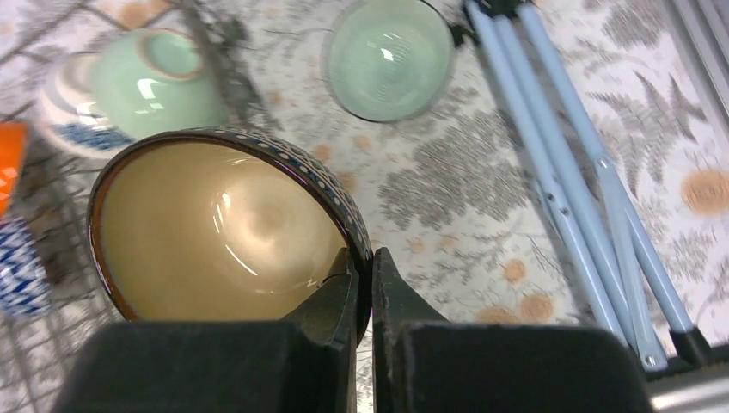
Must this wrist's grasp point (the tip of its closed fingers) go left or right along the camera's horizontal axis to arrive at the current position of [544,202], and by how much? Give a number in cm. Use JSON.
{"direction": "right", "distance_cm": 13.7}

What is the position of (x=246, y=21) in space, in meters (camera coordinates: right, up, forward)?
(-0.135, 0.210, 0.408)

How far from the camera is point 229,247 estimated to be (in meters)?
0.186

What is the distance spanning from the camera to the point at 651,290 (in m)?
0.289

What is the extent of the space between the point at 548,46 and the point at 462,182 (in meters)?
0.134

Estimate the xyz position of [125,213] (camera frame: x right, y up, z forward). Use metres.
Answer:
(-0.100, -0.001, 0.151)

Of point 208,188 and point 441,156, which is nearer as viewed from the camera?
point 208,188

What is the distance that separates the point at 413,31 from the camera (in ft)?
1.057

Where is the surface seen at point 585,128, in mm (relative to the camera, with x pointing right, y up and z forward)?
(169, 64, 286)

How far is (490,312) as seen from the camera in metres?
0.350

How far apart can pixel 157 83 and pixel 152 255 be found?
0.213 meters

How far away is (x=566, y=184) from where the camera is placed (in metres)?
0.284

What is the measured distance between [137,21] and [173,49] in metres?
0.174

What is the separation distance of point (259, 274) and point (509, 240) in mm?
247

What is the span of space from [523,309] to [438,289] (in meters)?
0.080

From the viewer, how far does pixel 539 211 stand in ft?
1.127

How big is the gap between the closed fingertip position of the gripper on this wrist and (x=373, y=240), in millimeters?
224

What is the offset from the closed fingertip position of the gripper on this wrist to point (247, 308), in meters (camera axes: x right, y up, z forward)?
(-0.059, -0.030, 0.033)

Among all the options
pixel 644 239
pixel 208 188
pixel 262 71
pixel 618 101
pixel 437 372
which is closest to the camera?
pixel 437 372

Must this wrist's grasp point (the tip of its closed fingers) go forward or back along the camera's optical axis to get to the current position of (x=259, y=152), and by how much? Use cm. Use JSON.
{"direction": "back", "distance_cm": 2.7}

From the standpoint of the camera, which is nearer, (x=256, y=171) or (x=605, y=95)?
(x=256, y=171)

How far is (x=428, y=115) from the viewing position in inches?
14.39

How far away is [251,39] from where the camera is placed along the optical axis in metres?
0.406

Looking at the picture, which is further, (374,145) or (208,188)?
(374,145)

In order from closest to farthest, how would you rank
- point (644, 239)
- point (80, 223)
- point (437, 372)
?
point (437, 372) < point (644, 239) < point (80, 223)

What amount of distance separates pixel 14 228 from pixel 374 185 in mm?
365

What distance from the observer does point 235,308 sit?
0.596 ft
